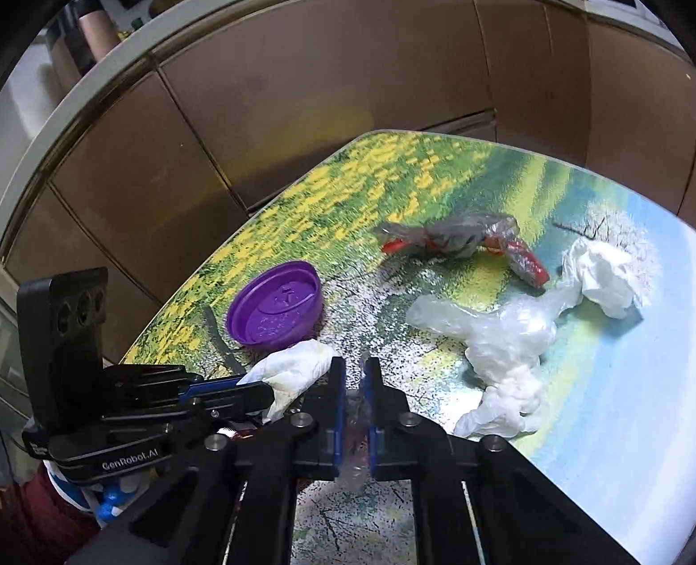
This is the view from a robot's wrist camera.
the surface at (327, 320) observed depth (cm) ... 20.7
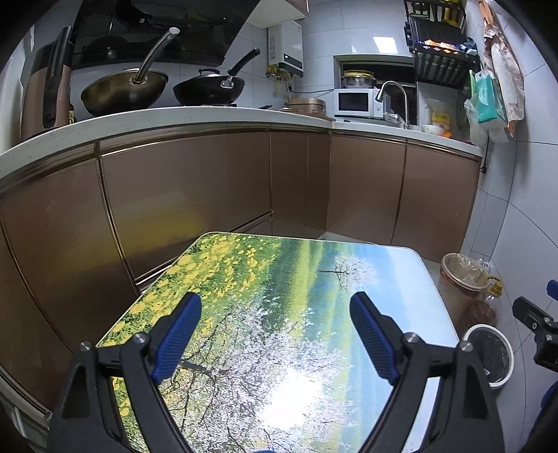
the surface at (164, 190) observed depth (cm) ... 45.6
